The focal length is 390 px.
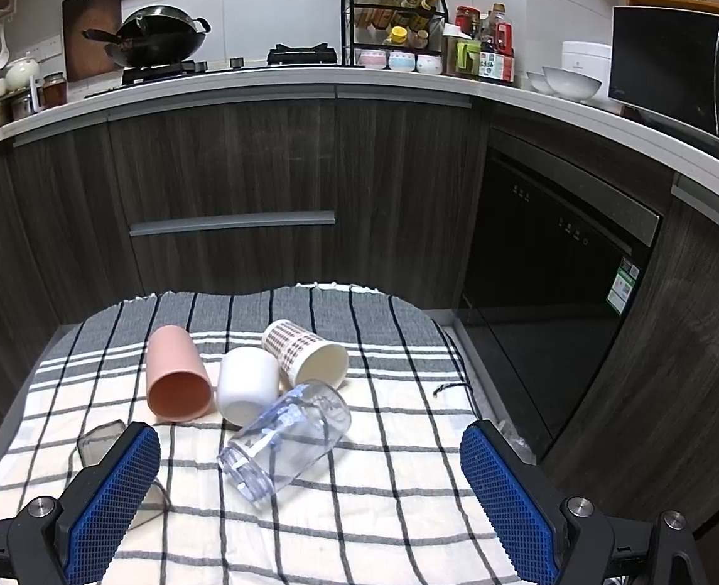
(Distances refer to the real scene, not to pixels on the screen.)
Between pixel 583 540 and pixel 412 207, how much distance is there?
41.51 inches

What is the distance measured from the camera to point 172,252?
1022mm

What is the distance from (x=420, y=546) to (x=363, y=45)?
4.238 ft

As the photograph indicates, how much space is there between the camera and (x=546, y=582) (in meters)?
0.057

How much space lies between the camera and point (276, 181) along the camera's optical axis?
0.971 metres

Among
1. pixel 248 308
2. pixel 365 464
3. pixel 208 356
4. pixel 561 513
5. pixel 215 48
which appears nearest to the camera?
pixel 561 513

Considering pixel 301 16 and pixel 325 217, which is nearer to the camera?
pixel 325 217

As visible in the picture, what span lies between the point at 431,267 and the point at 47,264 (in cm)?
124.0

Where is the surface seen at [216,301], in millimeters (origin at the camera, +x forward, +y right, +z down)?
(577, -223, 13)

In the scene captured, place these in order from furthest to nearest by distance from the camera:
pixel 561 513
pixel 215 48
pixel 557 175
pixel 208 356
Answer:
pixel 215 48, pixel 557 175, pixel 208 356, pixel 561 513

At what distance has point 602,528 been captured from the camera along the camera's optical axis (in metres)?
0.060

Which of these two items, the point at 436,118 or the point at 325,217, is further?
the point at 325,217

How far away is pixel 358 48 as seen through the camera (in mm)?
1077

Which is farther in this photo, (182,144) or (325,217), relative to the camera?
(325,217)

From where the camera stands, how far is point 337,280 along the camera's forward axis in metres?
1.159

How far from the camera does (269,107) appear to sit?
2.821 feet

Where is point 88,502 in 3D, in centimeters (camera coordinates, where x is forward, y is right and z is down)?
(5.9, -5.8, 4.6)

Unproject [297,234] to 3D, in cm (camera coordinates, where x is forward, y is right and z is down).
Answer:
(106.1, -17.1, -16.3)

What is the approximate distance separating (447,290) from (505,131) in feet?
1.812

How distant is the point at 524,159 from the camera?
78.6 cm

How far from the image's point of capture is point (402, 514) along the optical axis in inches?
12.31

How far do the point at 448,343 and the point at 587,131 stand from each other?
1.502 ft

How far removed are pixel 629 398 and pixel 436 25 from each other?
49.83 inches
